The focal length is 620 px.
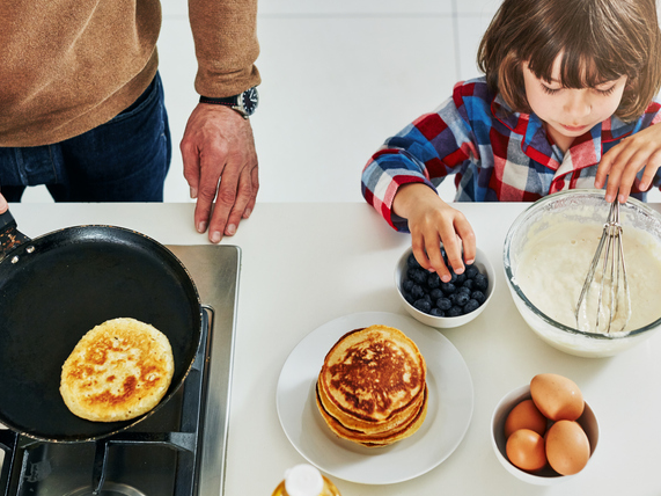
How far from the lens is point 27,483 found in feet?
2.89

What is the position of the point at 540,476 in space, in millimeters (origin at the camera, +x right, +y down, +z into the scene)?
(267, 291, 801)

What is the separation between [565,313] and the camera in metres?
0.97

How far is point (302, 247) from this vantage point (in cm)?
114

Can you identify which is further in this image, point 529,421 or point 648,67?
point 648,67

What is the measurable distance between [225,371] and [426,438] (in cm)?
33

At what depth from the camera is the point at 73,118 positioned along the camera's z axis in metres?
1.24

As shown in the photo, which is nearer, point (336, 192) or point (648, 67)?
point (648, 67)

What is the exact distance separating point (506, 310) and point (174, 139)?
190 cm

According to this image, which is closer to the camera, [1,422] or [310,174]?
[1,422]

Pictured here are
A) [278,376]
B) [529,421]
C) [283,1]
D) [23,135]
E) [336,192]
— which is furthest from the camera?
[283,1]

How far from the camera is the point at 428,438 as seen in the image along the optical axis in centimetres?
89

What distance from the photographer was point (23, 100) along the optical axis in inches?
44.8

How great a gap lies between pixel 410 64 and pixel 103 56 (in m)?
1.68

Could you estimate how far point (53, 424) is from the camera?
90cm

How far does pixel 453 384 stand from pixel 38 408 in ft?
2.03

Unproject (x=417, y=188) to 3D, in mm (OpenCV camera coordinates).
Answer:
(157, -108, 1137)

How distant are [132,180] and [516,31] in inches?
36.7

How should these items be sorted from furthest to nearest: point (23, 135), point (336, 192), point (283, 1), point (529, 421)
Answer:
point (283, 1)
point (336, 192)
point (23, 135)
point (529, 421)

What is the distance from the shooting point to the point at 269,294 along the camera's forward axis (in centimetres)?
108

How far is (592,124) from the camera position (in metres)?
1.17

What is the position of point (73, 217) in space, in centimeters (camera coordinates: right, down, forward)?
(-49, -6, 119)

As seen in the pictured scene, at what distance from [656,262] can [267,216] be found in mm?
670
